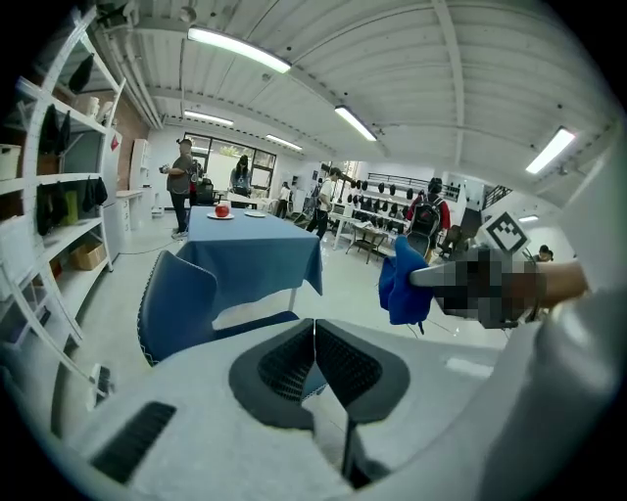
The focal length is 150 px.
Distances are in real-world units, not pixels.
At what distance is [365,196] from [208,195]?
3977 mm

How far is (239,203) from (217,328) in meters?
2.730

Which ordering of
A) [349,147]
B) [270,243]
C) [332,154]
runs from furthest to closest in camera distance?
1. [332,154]
2. [349,147]
3. [270,243]

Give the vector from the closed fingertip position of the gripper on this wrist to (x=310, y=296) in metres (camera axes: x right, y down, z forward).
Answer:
(-0.042, 0.460, 1.411)

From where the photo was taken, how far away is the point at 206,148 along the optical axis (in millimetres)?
3509

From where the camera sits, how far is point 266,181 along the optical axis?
206.32 inches

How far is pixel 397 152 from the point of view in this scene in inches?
124.27

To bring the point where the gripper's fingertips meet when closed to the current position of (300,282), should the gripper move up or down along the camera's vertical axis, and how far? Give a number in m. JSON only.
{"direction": "down", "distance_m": 0.145}

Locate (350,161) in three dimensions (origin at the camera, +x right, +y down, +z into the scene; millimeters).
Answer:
(1203, -2807, 4354)

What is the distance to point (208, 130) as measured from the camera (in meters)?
3.260

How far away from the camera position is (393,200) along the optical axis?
3196 mm

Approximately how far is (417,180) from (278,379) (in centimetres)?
435.6

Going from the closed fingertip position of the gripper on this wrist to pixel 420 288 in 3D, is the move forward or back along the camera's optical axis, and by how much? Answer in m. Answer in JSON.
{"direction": "forward", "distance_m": 0.085}

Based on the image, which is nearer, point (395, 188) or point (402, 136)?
point (402, 136)

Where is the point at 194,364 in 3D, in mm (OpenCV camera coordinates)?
(-54, 53, 45)

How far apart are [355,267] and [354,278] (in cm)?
42.9

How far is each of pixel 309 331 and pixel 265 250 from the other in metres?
0.520

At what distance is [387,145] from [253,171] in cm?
439.4

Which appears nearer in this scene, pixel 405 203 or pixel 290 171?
pixel 405 203

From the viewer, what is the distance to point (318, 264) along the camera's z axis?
2.710 ft

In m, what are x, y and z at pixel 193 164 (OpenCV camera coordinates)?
(-2.056, -1.428, 1.925)

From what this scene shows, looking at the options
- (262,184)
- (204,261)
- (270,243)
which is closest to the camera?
(204,261)

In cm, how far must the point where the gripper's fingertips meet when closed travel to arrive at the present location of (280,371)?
5.2

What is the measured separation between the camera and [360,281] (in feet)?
6.768

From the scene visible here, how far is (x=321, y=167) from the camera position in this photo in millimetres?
4835

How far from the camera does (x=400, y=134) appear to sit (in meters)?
2.307

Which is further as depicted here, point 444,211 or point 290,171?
point 290,171
